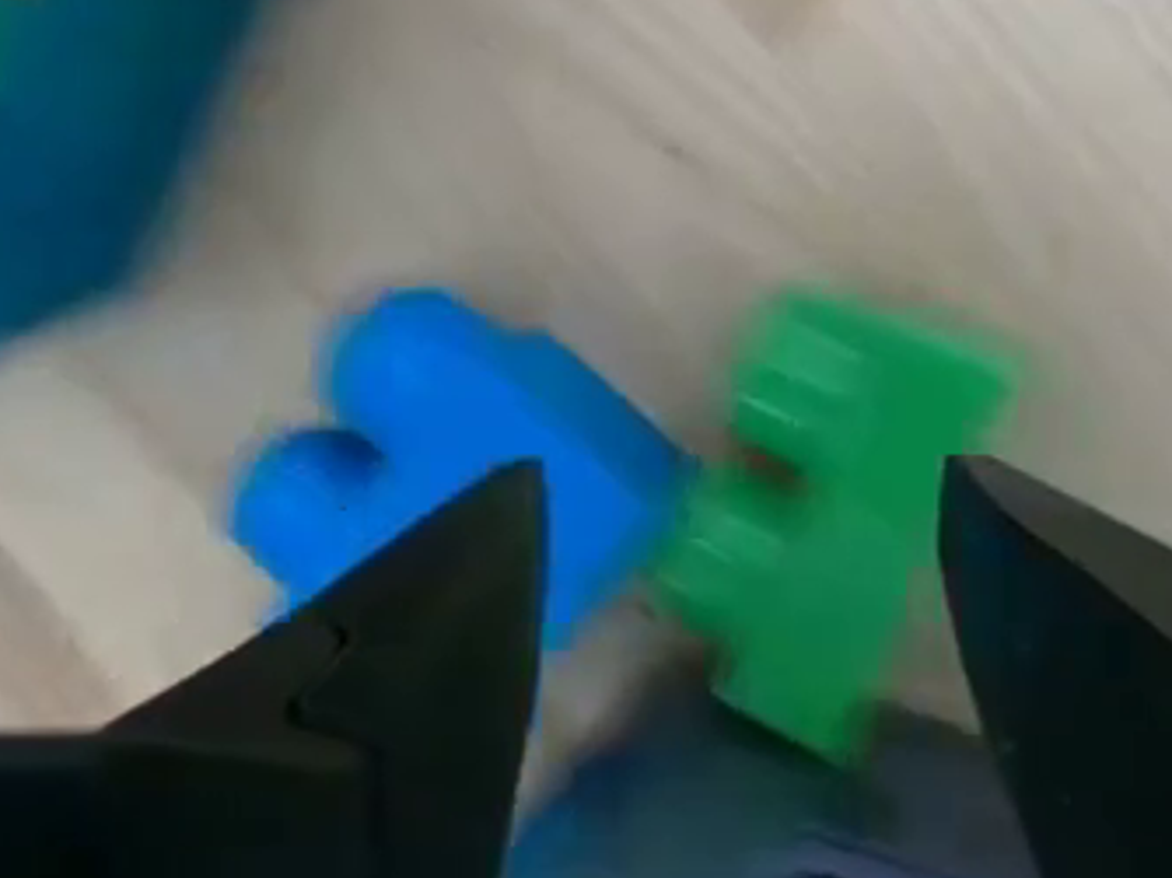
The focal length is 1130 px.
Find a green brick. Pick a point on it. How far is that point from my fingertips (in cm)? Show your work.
Where the fingertips would meet: at (740, 500), depth ≈ 10.9 cm
Green brick: at (830, 512), depth ≈ 16.7 cm
Forward = object depth - fingertip depth = 16.7 - 10.9 = 5.8 cm
Right of the fingertips ≈ 1.9 cm
Down from the fingertips ≈ 1.2 cm
Distance = sqrt(forward^2 + right^2 + down^2) = sqrt(5.8^2 + 1.9^2 + 1.2^2) = 6.2 cm
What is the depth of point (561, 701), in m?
0.212
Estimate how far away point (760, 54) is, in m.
0.189
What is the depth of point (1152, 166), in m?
0.174
